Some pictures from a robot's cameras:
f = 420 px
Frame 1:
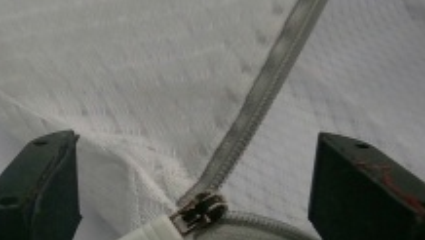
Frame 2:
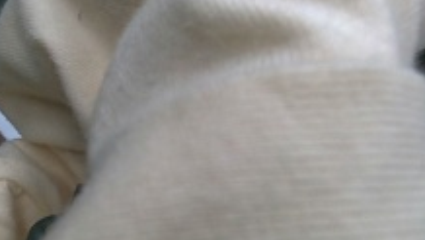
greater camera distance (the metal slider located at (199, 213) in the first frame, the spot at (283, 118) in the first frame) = the spot at (283, 118) in the first frame
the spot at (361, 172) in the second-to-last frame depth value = 7.9 cm
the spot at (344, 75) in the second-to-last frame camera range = 20.6 cm
